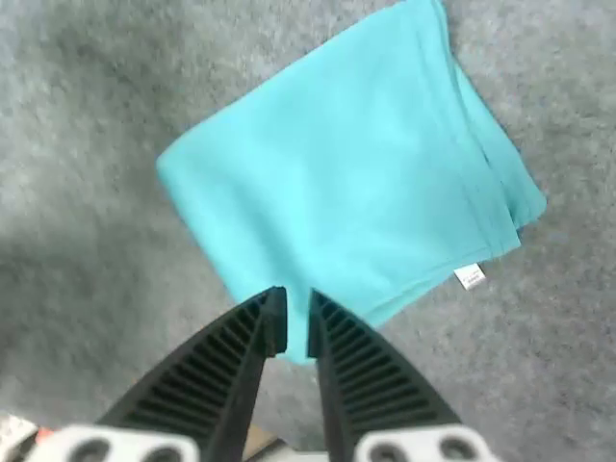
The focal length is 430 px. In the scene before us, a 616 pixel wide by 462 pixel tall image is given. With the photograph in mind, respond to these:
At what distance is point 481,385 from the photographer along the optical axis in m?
0.270

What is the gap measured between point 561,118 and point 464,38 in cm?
7.2

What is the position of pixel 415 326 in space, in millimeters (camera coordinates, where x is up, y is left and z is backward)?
(-58, -60, -266)

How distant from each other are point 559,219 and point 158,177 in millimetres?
239

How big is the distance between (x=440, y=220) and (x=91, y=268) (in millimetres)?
213

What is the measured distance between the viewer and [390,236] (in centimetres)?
25.8

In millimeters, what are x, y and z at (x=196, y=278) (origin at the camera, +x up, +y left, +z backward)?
(-29, 74, -267)

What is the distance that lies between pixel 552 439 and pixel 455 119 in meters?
0.208

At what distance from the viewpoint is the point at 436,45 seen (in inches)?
9.60

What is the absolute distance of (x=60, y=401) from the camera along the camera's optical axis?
0.266 m

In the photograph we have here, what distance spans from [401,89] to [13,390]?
0.291m

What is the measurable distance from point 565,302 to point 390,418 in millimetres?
225

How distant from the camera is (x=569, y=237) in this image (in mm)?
258

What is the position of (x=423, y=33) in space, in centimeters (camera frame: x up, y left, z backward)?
(11.1, -5.9, -24.3)

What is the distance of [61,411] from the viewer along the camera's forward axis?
0.267 meters

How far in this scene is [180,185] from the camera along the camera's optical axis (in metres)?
0.254

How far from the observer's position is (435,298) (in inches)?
10.43

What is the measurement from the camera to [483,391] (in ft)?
0.887
